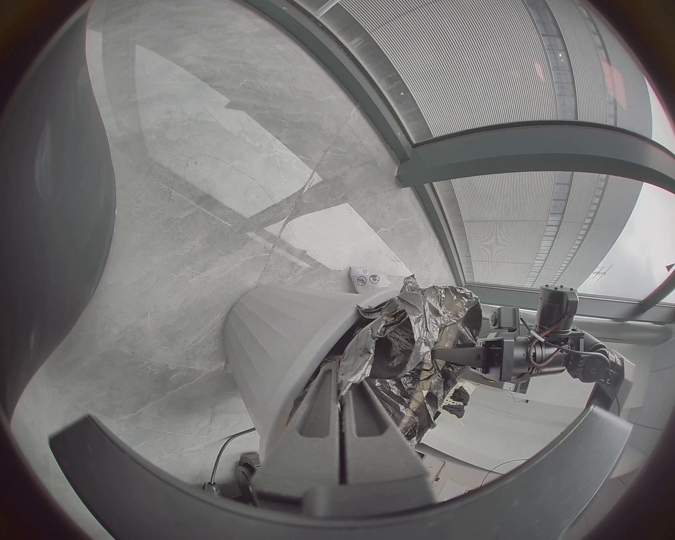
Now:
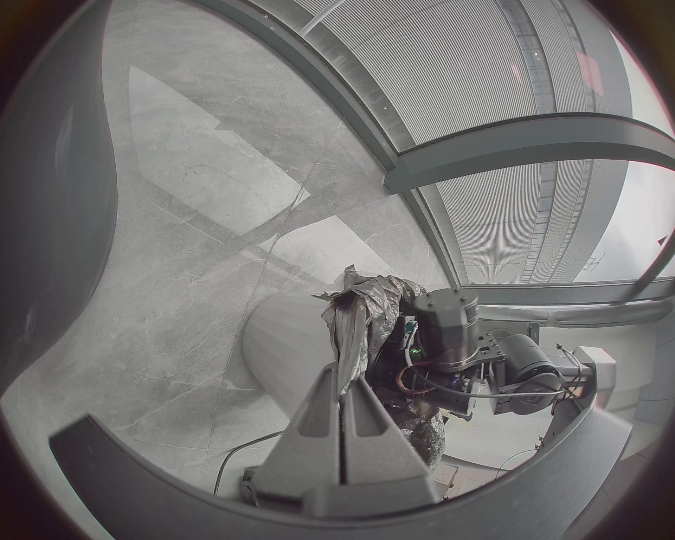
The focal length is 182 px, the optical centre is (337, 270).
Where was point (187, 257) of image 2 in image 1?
[188, 252]
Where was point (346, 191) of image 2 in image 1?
[356, 183]
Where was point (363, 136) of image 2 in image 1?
[377, 125]
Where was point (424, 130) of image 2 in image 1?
[442, 122]
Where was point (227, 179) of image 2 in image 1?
[231, 170]
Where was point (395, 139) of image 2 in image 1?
[411, 128]
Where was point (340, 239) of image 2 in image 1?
[347, 233]
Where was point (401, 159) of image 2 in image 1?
[416, 151]
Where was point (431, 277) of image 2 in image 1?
[438, 272]
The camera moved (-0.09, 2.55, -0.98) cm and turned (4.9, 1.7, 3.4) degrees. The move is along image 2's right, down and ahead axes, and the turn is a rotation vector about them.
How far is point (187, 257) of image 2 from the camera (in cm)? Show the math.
In image 1: (188, 252)
Lens distortion: too large to triangulate
Estimated depth ≈ 22.6 cm
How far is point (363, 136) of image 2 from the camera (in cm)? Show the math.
In image 1: (377, 125)
Lens distortion: too large to triangulate
Estimated depth ≈ 55.6 cm
